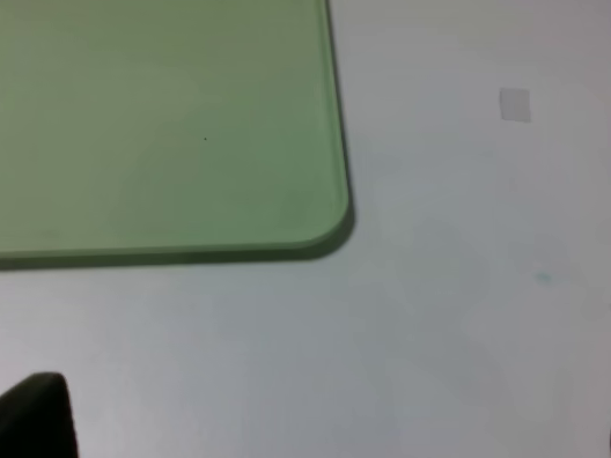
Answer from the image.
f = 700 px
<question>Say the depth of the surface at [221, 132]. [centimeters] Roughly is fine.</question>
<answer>41 cm</answer>
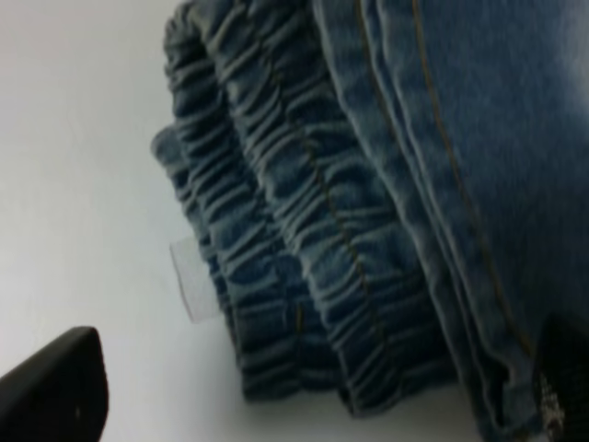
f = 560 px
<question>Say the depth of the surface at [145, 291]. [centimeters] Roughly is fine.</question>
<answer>15 cm</answer>
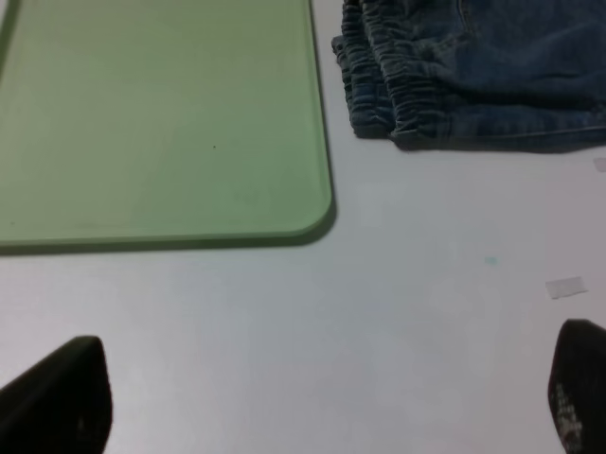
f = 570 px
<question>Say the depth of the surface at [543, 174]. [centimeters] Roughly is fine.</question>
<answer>41 cm</answer>
